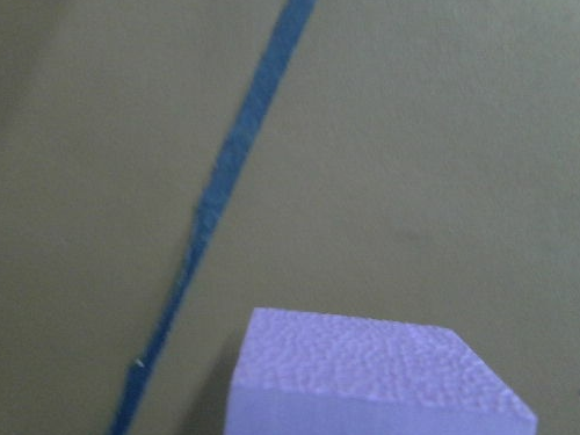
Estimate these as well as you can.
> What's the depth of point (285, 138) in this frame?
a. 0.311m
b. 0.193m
b
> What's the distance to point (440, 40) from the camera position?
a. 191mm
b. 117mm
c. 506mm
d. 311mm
a
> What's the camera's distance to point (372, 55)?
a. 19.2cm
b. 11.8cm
a
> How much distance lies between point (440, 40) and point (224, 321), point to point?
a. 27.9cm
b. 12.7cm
b
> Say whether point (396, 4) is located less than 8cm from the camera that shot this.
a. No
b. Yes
a
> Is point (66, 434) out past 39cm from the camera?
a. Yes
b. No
b
